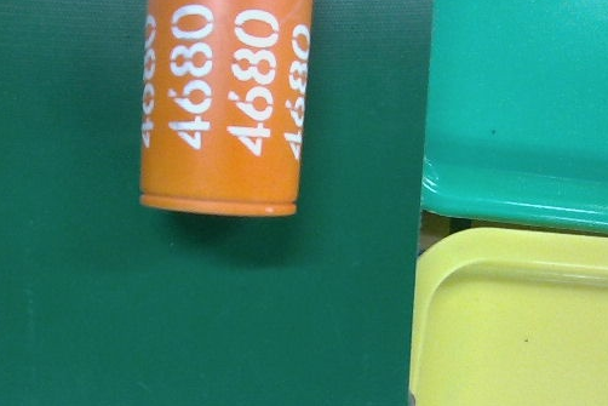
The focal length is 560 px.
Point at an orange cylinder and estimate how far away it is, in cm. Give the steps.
Location: (230, 5)
Edge pixels: (143, 72), (307, 82)
Span in the image = √((307 - 143)² + (82 - 72)²) = 164 px
Actual span ≈ 4.4 cm
Depth = focal length · actual span / span in the image = 560 · 4.4 / 164 = 15.0 cm
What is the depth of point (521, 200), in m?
0.233
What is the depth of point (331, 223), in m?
0.186
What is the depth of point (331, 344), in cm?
19.2
